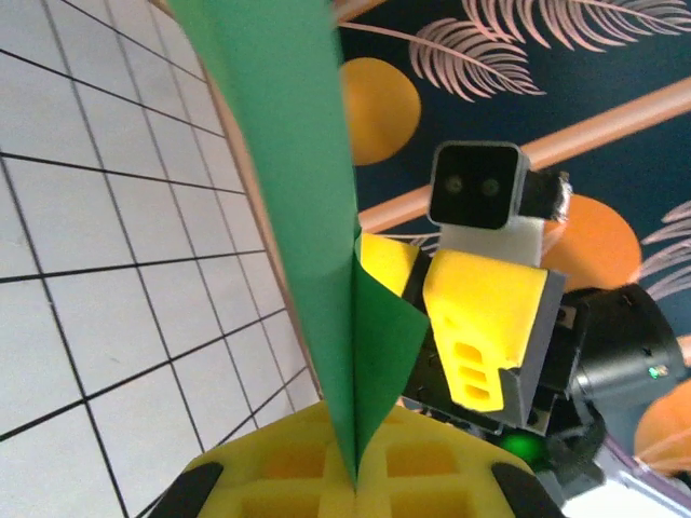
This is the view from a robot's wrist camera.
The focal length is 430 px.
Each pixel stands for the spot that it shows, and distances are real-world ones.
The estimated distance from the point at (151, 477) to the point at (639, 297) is 0.382 m.
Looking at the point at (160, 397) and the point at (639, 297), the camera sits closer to the point at (639, 297).
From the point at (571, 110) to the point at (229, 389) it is 0.627 m.
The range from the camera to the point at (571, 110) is 0.643 m.
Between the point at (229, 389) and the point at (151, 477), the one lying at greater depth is the point at (229, 389).
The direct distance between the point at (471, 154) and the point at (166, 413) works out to 0.346 m.
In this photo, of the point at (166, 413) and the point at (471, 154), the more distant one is the point at (166, 413).
